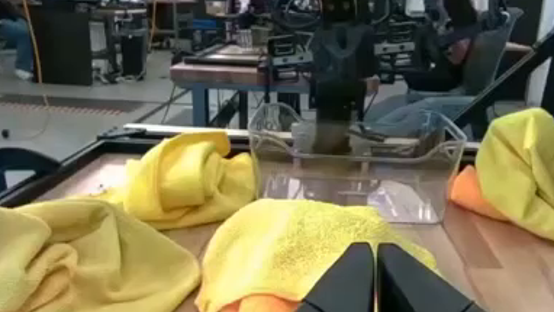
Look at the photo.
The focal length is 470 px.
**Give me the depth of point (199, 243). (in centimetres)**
50.5 centimetres.

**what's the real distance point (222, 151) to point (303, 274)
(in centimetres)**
29.2 centimetres.

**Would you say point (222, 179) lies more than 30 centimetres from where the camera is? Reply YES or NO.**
YES.

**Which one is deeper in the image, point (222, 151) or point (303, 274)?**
Point (222, 151).

